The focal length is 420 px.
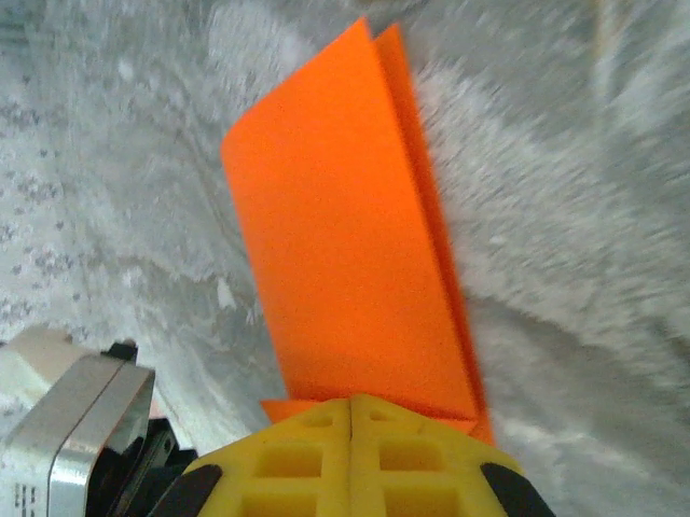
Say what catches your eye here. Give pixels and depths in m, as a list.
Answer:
- tabletop [582,194]: 0.079 m

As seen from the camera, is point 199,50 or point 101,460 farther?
point 199,50

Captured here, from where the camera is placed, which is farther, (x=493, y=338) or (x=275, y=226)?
(x=275, y=226)

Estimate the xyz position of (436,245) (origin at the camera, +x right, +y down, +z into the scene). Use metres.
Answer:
(0.023, -0.004, 0.108)

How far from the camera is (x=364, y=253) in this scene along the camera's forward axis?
0.122m

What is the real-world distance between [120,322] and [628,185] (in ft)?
1.660

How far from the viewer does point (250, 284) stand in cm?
19.5

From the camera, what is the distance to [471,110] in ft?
0.306

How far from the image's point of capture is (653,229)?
7.1 cm

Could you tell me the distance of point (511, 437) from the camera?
101 millimetres

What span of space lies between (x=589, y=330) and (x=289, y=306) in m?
0.104

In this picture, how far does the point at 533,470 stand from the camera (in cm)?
9.8

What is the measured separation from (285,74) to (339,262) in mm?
68

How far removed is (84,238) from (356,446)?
0.593 m

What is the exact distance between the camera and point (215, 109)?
0.189m

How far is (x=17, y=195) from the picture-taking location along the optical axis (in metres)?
0.622

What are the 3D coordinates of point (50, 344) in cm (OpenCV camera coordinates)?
(-9.5, 2.7, 13.4)

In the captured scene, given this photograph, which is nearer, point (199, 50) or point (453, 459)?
point (453, 459)
